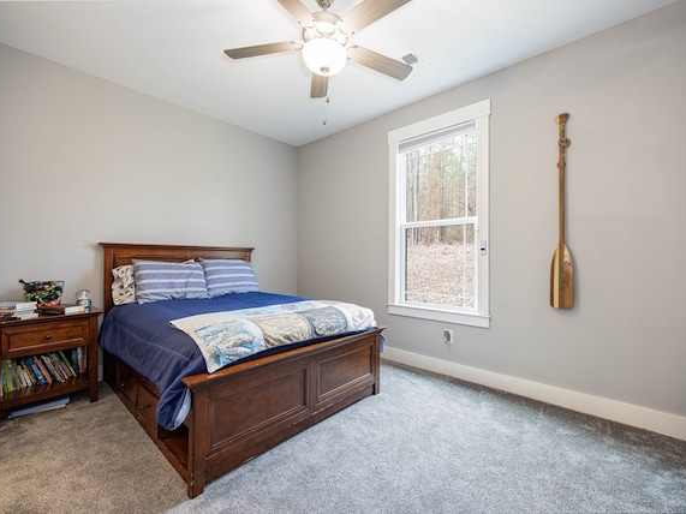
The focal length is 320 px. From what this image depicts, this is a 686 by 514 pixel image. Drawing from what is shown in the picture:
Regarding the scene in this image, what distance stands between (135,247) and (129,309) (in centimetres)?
74

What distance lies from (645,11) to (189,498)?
149 inches

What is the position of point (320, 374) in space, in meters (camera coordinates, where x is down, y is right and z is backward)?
(0.78, -0.15, -2.12)

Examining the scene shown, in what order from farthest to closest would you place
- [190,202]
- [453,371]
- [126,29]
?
[190,202] > [453,371] > [126,29]

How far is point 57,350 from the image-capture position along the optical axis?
234 centimetres

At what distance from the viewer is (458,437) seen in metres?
1.92

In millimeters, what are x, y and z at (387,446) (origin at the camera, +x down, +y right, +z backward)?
(1108, 265, -1852)

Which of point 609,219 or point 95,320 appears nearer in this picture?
point 609,219

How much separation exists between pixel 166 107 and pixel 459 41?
2.84 metres

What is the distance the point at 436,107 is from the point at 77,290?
3.63 m

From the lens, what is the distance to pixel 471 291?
113 inches

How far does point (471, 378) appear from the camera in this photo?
276cm

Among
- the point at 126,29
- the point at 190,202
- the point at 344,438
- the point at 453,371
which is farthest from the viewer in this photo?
the point at 190,202

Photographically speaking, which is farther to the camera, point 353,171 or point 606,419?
point 353,171

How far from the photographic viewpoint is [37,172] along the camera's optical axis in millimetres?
2641

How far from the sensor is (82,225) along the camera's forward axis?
9.34 feet

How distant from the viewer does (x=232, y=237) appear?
387cm

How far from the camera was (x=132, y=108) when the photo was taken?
10.2ft

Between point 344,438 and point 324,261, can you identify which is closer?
point 344,438

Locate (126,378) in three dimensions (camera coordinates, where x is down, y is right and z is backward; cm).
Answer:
(88, -156, -236)

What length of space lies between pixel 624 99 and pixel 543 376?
203 centimetres

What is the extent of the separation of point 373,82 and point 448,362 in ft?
8.65

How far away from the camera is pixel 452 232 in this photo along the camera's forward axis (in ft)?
9.90
